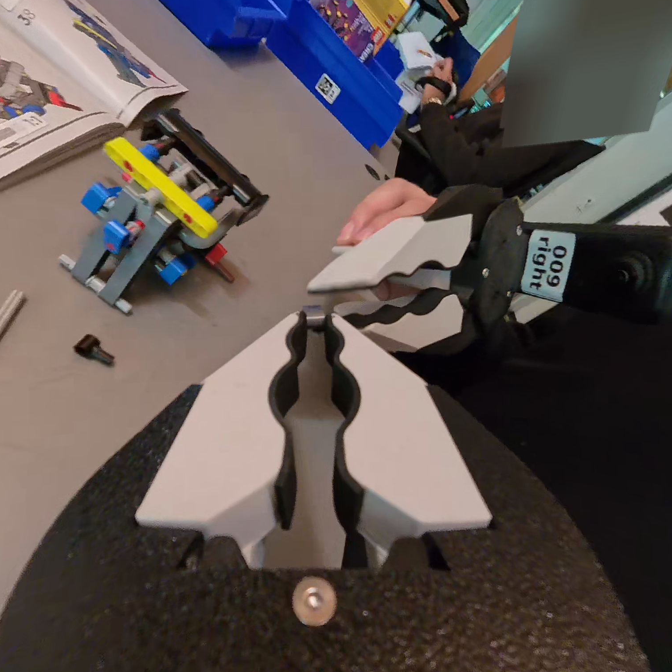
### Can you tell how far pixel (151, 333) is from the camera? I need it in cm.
18

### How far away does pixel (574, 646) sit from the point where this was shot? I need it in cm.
5

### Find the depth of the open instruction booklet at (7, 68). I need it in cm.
20

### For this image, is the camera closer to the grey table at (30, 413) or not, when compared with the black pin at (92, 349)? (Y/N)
Y

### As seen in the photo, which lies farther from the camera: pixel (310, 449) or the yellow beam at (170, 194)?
pixel (310, 449)

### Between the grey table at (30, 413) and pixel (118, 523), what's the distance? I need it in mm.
107

